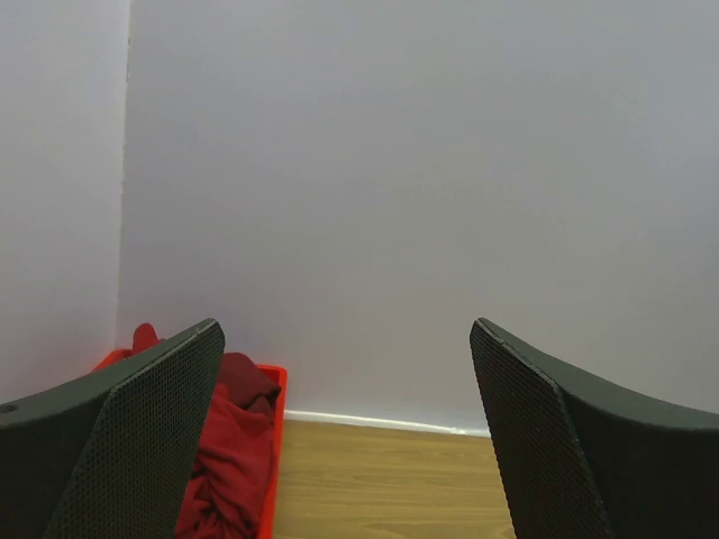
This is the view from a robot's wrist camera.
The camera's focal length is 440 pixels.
(1) How far do I shift left or right to line up with the cloth @ <233, 466>?
A: left: 12 centimetres
B: right: 12 centimetres
Solution: A
(2) Distance from the jaw tips to the cloth @ <233, 466> along the approach axis?
A: 5 centimetres
B: 2 centimetres
Solution: A
